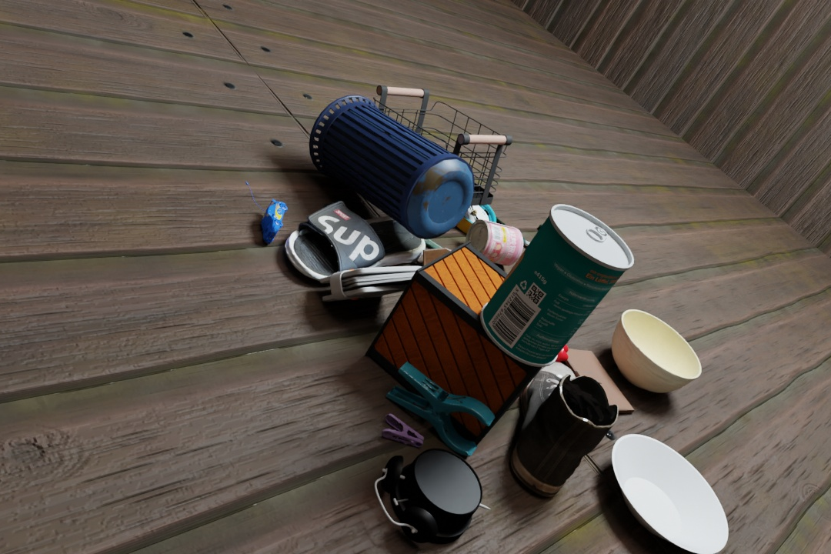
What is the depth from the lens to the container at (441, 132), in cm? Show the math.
Edges: (374, 99), (501, 170)
Physical size parallel to the image plane ≈ 24.8 cm
Apparent size = √((501 - 374)² + (170 - 99)²) = 145 px
Focal length ≈ 710 px
Distance from the camera = focal length · physical size / apparent size = 710 · 24.8 / 145 = 121.4 cm
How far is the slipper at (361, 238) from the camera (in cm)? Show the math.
Edges: (294, 266), (422, 238)
Physical size parallel to the image plane ≈ 18.6 cm
Apparent size = √((422 - 294)² + (266 - 238)²) = 131 px
Distance from the camera = focal length · physical size / apparent size = 710 · 18.6 / 131 = 100.8 cm
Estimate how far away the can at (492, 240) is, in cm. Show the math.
Edges: (467, 233), (523, 251)
Physical size parallel to the image plane ≈ 10.0 cm
Apparent size = √((523 - 467)² + (251 - 233)²) = 59 px
Distance from the camera = focal length · physical size / apparent size = 710 · 10.0 / 59 = 120.3 cm
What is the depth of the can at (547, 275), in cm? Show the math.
Edges: (604, 223), (499, 348)
Physical size parallel to the image plane ≈ 17.4 cm
Apparent size = √((604 - 499)² + (348 - 223)²) = 163 px
Distance from the camera = focal length · physical size / apparent size = 710 · 17.4 / 163 = 75.8 cm
